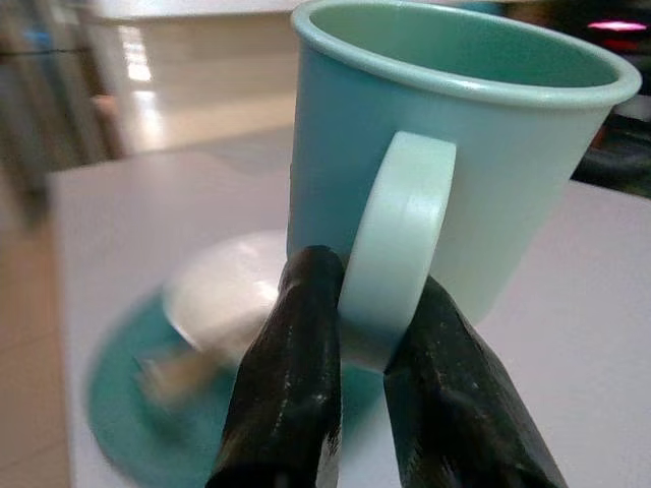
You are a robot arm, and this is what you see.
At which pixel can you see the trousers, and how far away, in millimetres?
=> no trousers in this image
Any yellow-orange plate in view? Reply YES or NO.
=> NO
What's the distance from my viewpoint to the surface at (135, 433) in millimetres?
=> 242 mm
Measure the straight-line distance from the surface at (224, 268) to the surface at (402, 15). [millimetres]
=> 241 mm
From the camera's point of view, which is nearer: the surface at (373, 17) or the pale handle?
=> the pale handle
